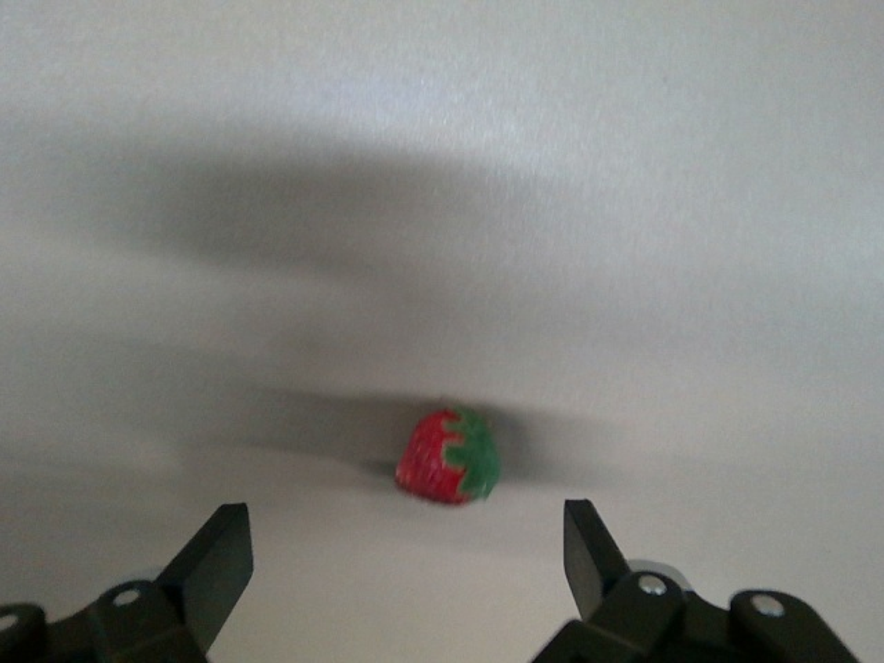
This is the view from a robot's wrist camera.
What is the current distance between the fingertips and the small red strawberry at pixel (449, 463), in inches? Looks like 1.0 inches.
